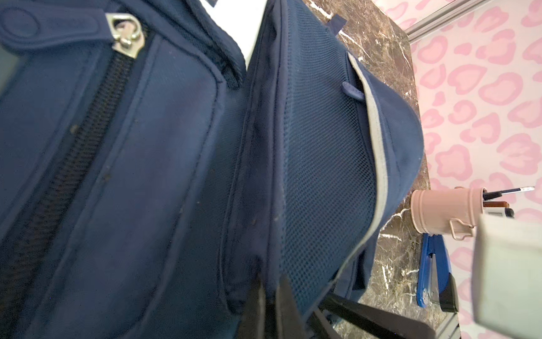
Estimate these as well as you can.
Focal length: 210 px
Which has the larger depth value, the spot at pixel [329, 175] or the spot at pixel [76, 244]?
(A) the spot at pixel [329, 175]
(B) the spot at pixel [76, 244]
(A)
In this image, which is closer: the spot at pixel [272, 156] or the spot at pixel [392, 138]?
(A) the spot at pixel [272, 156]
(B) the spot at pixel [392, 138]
(A)
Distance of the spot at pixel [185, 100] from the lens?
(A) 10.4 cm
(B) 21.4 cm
(A)
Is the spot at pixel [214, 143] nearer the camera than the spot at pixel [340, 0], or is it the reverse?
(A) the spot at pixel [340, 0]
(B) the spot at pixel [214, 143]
(B)
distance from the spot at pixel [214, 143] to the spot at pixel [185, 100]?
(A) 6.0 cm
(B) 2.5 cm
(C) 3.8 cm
(B)
